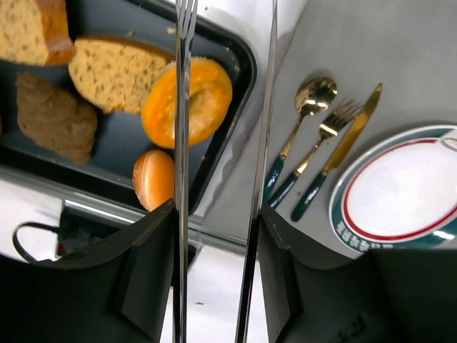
If the plate at <394, 199> were pushed a little toward the right edge of the frame, would it get farther from the centre? yes
After a pan to centre the plate at <394, 199> that goes twice as far as needed, on which side of centre does the plate at <394, 199> end up, right or left? left
